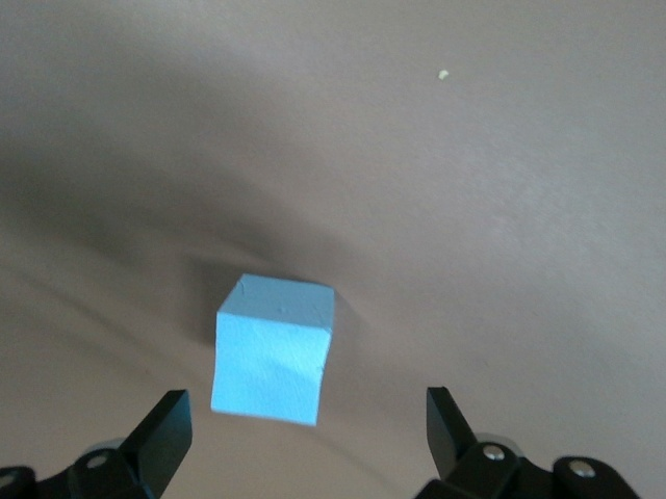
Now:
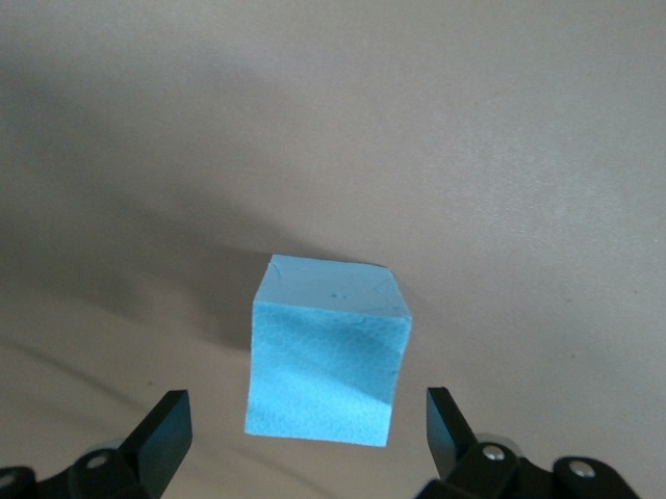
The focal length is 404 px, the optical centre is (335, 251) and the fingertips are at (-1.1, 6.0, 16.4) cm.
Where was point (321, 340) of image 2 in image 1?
[267, 344]
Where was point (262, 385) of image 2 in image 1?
[224, 375]
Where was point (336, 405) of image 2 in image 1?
[277, 391]
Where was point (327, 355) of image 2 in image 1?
[271, 354]
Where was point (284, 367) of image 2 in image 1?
[240, 363]
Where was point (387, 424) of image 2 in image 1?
[316, 406]
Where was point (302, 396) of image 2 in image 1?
[253, 384]
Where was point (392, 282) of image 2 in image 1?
[331, 300]
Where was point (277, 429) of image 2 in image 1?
[234, 407]
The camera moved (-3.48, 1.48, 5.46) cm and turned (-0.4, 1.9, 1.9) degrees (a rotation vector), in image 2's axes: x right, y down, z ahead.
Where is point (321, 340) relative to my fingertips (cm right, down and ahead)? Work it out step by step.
In image 1: (267, 344)
Lens distortion: small
With the camera's turn undone = (267, 344) rotated by (0.4, -1.9, -1.9) degrees = (256, 344)
Disparity in x = 256 - 321 = -65 px
Pixels from centre = 256 - 335 = -79 px
Depth = (focal length × move right - pixels from centre × move ahead) / disparity = (404 × (-3.48) - (-79) × 5.46) / (-65) = (-1405.92 - (-431.34)) / (-65) = -974.58 / (-65) = 15.0 cm
Right of the camera = (x - centre x) × depth / focal length = (321 - 335) × 15.0 / 404 = -0.5 cm
Down from the camera = (y - centre y) × depth / focal length = (340 - 251) × 15.0 / 404 = 3.3 cm
Offset = (right, down, depth) - fingertips = (-0.5, 3.3, 15.0) - (-1.1, 6.0, 16.4) = (0.6, -2.7, -1.4) cm
If I closed now, would that point be between the fingertips? no
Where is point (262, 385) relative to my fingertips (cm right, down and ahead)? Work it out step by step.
In image 1: (224, 375)
Lens distortion: small
With the camera's turn undone = (224, 375) rotated by (0.4, -1.9, -1.9) degrees = (214, 377)
Disparity in x = 214 - 262 = -48 px
Pixels from centre = 214 - 335 = -121 px
Depth = (focal length × move right - pixels from centre × move ahead) / disparity = (404 × (-3.48) - (-121) × 5.46) / (-48) = (-1405.92 - (-660.66)) / (-48) = -745.26 / (-48) = 15.5 cm
Right of the camera = (x - centre x) × depth / focal length = (262 - 335) × 15.5 / 404 = -2.8 cm
Down from the camera = (y - centre y) × depth / focal length = (385 - 251) × 15.5 / 404 = 5.1 cm
Offset = (right, down, depth) - fingertips = (-2.8, 5.1, 15.5) - (-1.1, 6.0, 16.4) = (-1.7, -0.9, -0.9) cm
If I closed now, would that point be between the fingertips? yes
